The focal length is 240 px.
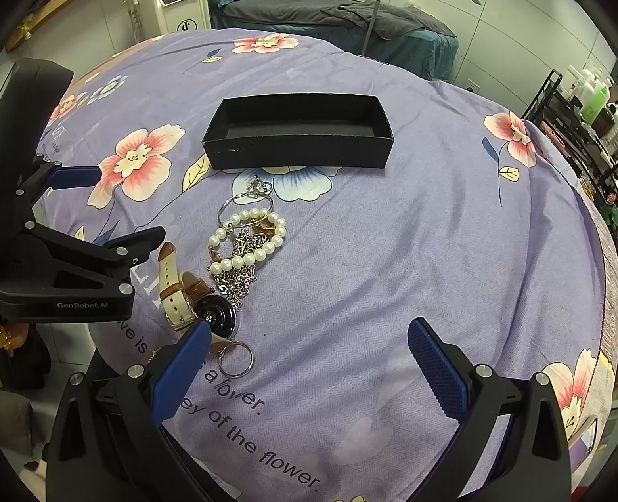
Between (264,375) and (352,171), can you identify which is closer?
(264,375)

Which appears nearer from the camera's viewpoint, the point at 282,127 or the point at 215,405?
the point at 215,405

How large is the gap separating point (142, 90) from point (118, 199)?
1.094 ft

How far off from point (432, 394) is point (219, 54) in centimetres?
69.0

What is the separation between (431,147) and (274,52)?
1.348 ft

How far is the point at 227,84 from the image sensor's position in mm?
335

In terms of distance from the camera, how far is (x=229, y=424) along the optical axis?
0.136 metres

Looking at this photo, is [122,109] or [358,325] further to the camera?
[122,109]

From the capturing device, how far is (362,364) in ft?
0.510

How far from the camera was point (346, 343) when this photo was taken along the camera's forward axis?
0.164 m

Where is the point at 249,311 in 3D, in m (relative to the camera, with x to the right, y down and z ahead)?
(-0.046, 0.046, 0.178)

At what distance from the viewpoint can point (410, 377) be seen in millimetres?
148

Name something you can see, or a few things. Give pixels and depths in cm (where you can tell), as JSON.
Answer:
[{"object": "shelf rack", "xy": [578, 124]}, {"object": "key ring", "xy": [236, 360]}, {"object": "empty black box", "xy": [299, 138], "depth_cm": 21.6}, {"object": "pearl bracelet", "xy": [249, 239]}]

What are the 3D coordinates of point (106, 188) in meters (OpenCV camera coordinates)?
(-0.258, -0.079, 0.223)

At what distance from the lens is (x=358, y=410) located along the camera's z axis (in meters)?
0.141

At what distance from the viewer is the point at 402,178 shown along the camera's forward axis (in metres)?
0.241

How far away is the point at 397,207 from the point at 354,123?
14.3 centimetres

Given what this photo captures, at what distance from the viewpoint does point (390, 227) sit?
210 millimetres
